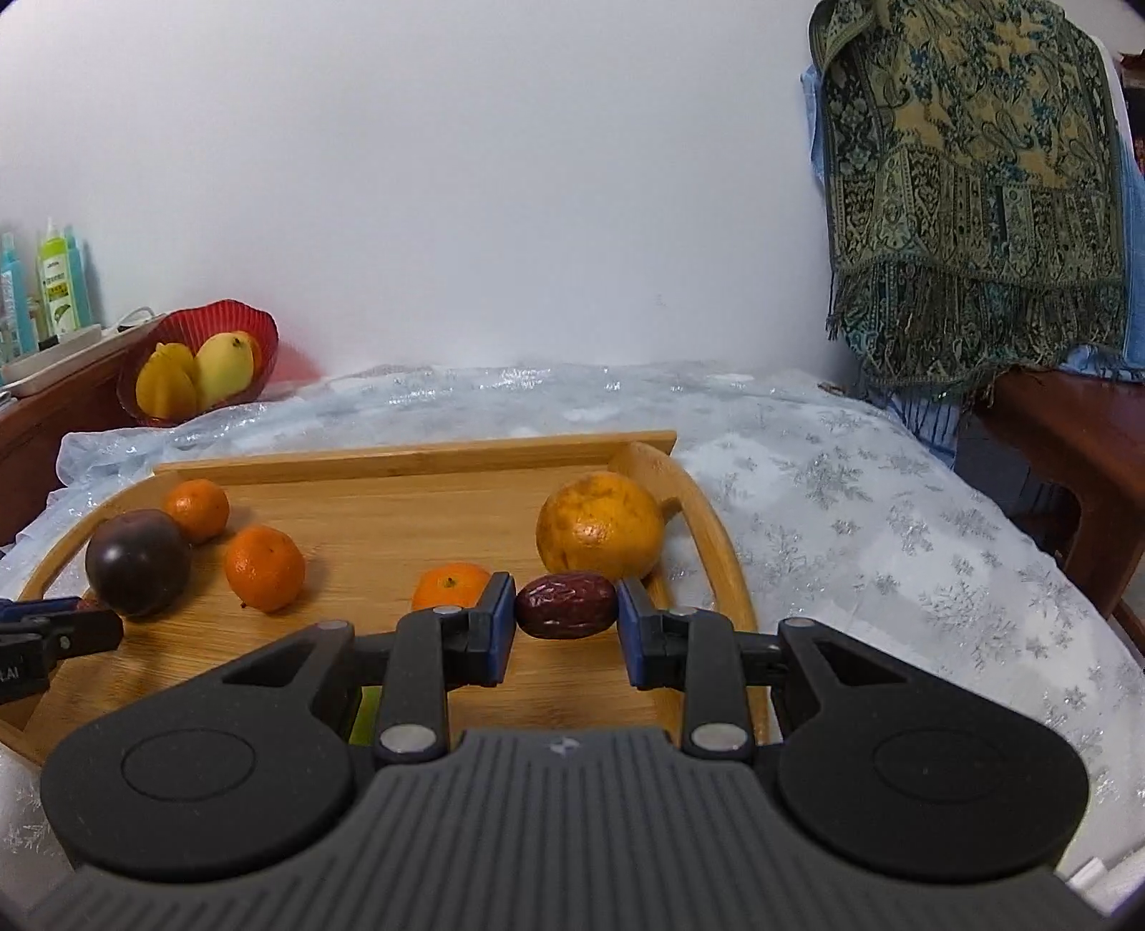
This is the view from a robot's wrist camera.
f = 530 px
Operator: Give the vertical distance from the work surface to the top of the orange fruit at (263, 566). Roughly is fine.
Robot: 33 mm
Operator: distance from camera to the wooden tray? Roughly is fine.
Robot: 274 mm
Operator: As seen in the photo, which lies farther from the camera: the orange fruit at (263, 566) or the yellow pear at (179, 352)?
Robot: the yellow pear
